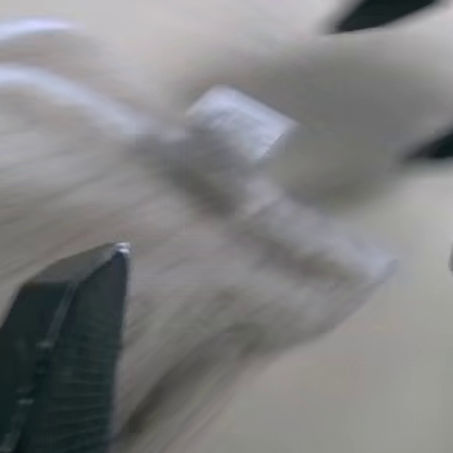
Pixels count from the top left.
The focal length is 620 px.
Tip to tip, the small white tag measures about 3.5 centimetres.
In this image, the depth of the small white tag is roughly 24.5 centimetres.
